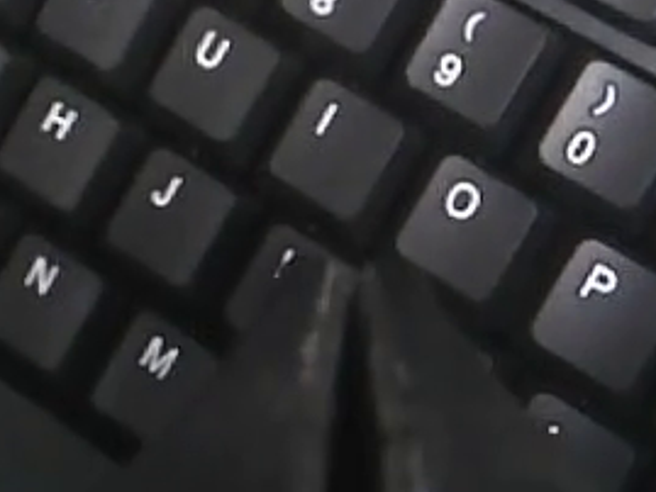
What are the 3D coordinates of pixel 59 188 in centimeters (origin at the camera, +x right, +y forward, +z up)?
(-3.6, 16.2, 0.8)

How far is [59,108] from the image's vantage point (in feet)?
0.529

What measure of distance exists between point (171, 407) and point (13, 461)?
24 mm

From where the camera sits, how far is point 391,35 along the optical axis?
151 mm

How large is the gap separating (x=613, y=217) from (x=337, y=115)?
0.036m

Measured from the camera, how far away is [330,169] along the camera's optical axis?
6.02 inches

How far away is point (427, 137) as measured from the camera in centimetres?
15.2

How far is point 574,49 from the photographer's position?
148 millimetres

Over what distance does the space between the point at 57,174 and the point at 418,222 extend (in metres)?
0.049

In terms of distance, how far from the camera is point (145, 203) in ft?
0.523

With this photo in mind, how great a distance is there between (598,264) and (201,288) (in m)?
0.051

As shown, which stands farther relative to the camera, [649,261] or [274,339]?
[649,261]

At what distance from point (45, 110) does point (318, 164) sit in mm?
39

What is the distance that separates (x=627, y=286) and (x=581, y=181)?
0.53 inches

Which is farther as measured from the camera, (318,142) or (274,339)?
(318,142)

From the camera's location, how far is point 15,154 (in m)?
0.163

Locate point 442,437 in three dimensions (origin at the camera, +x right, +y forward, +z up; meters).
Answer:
(0.008, 0.084, -0.013)

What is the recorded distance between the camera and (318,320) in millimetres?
102

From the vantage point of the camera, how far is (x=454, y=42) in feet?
0.486

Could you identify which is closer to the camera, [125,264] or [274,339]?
[274,339]

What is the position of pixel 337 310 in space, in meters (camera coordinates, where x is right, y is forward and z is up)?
(0.001, 0.104, -0.005)
